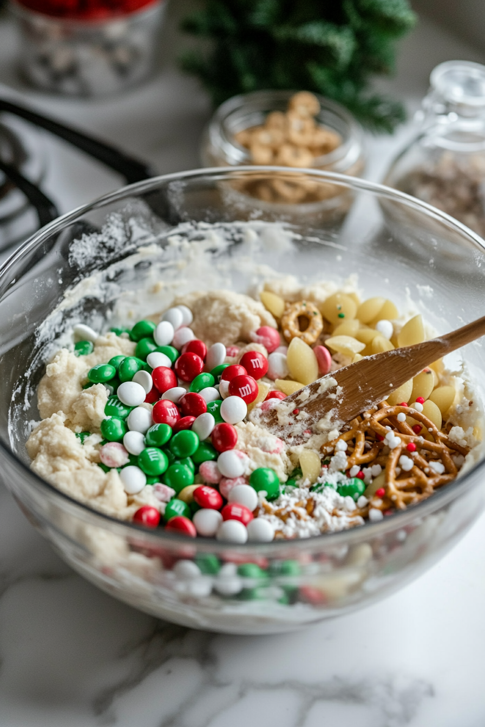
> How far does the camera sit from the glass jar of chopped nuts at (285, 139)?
Roughly 64.3cm
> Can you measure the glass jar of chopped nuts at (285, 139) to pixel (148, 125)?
Roughly 11.5cm
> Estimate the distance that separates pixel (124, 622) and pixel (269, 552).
Roughly 9.9cm
